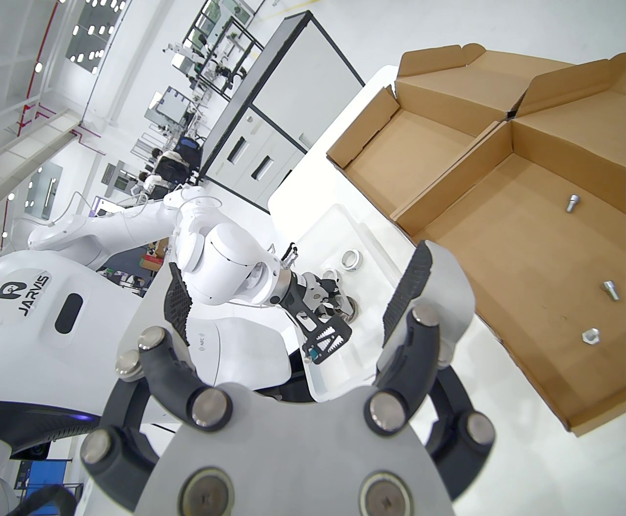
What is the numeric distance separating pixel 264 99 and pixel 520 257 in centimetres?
97.5

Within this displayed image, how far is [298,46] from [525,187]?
2.918ft

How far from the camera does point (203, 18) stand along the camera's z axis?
415.3 cm

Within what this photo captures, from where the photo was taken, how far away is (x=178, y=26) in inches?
170.56

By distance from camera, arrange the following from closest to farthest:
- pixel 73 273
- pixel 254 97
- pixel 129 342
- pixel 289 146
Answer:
pixel 129 342 → pixel 73 273 → pixel 254 97 → pixel 289 146

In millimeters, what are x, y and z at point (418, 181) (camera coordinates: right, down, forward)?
(239, -138, 452)

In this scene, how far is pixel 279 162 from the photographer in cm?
114.3

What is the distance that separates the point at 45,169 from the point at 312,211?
6.886 meters

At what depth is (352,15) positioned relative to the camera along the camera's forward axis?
106.73 inches

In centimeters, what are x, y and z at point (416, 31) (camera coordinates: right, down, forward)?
(96.1, -176.3, 171.9)

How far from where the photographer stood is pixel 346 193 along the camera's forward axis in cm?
59.9

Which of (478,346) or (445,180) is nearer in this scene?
(478,346)

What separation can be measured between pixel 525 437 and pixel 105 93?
282.43 inches

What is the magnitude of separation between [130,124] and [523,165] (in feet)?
22.526

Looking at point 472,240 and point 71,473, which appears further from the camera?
point 71,473

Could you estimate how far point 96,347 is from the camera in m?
0.345

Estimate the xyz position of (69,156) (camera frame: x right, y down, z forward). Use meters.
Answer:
(-4.895, -2.051, 4.825)

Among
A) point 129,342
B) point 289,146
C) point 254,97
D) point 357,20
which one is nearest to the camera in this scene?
point 129,342

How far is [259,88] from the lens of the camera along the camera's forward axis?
0.877m

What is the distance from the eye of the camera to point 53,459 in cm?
286.8

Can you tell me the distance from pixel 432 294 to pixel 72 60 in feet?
24.093

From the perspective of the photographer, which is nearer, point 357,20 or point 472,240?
point 472,240

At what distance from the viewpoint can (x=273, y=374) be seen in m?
0.530
